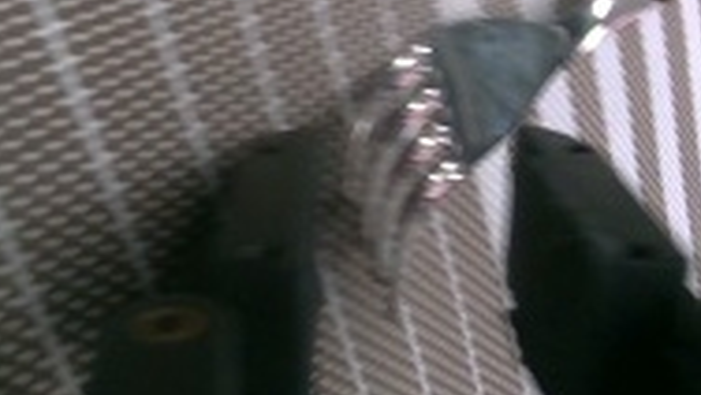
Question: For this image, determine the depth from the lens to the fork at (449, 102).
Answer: 0.123 meters

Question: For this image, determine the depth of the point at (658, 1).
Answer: 0.171 meters

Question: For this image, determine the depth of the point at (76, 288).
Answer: 0.088 meters

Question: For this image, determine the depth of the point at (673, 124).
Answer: 0.185 meters

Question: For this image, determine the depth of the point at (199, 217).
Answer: 0.081 meters

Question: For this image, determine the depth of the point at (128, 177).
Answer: 0.089 meters

